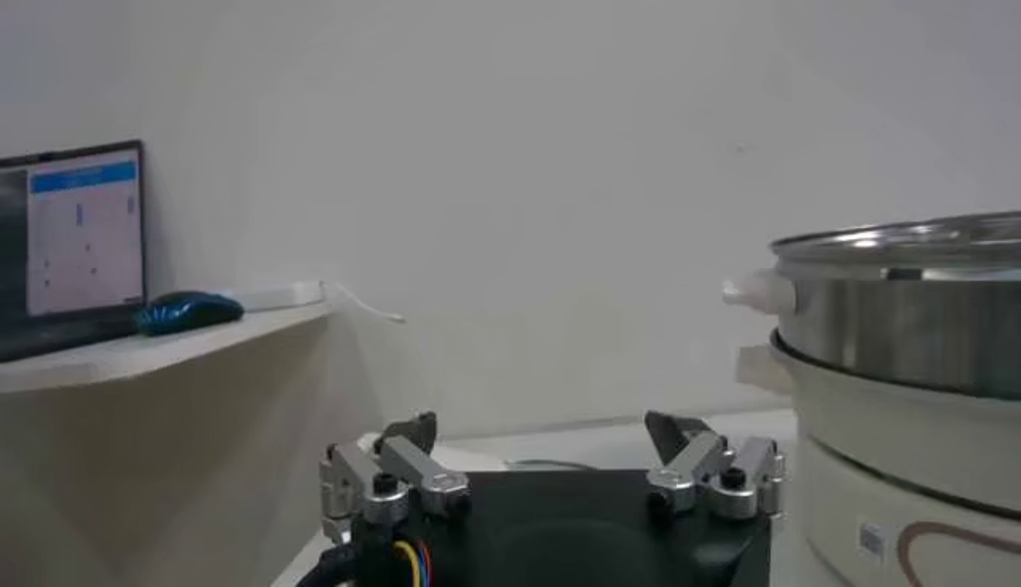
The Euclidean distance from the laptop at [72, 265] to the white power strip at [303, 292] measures thirty-seven centimetres.
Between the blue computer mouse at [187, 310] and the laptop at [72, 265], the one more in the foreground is the blue computer mouse.
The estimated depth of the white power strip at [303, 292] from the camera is sixty-six centimetres.
